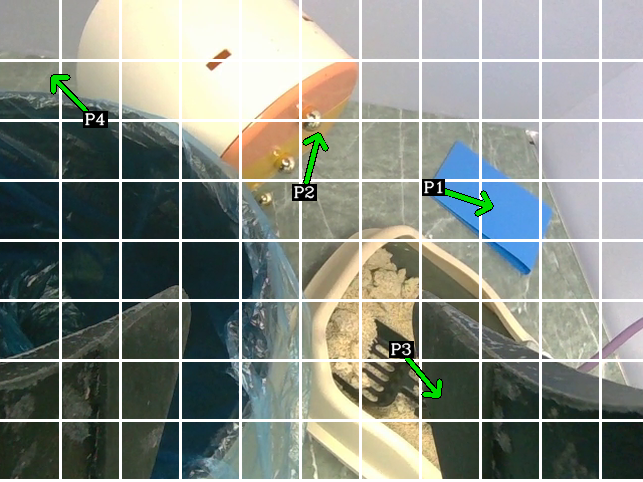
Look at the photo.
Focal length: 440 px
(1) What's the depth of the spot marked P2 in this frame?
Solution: 20.0 in
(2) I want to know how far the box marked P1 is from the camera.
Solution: 30.4 in
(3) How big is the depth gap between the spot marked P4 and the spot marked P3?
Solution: 16.7 in
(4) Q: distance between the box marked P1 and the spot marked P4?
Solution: 27.4 in
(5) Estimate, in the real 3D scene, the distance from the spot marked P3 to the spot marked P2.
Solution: 16.8 in
